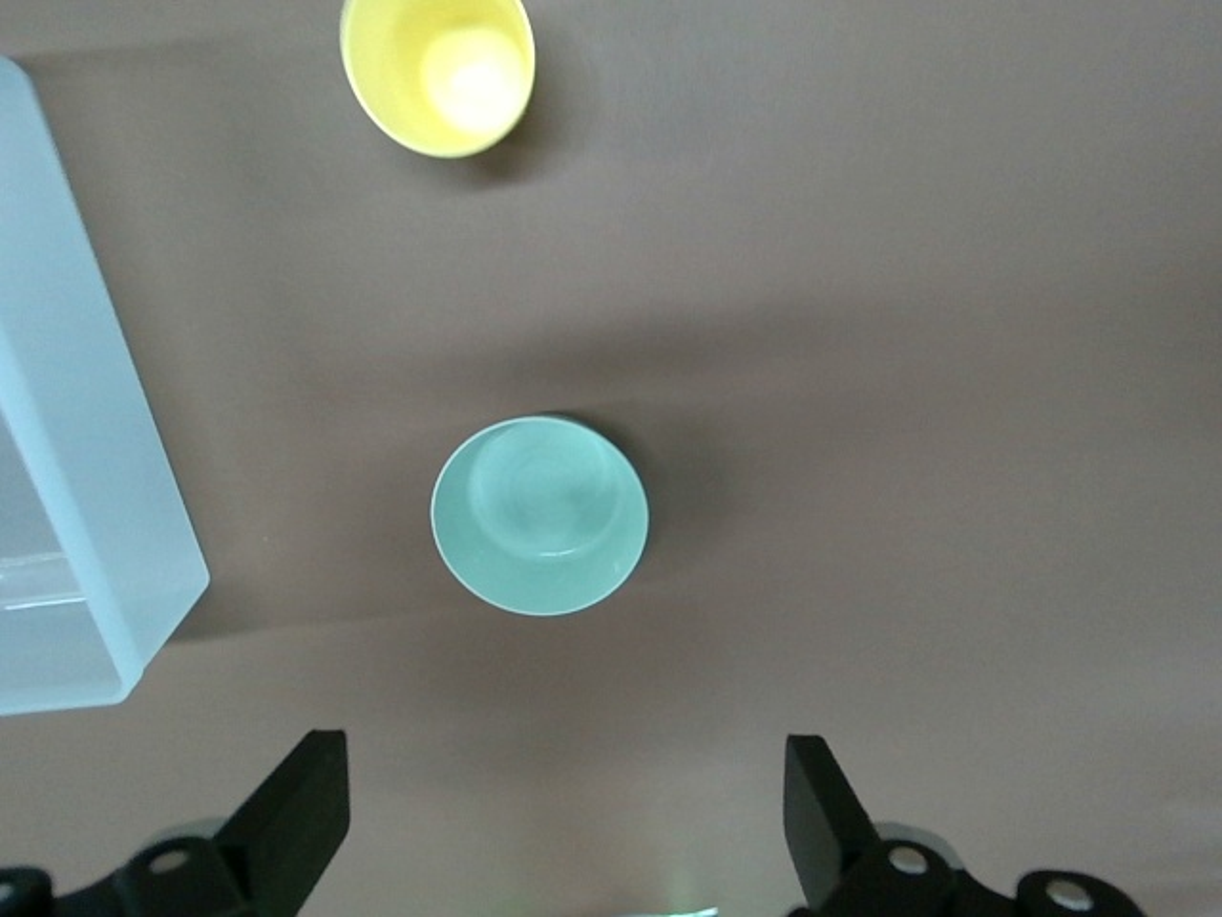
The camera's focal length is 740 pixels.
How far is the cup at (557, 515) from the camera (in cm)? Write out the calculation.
Actual span ≈ 12.5 cm
Opposite edges: (432, 515), (648, 515)
Apparent span = 648 - 432 = 216 px
Distance from the camera = focal length * actual span / apparent span = 740 * 12.5 / 216 = 42.8 cm
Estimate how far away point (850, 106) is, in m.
0.375
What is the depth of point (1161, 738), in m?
0.527
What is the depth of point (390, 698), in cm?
51.0
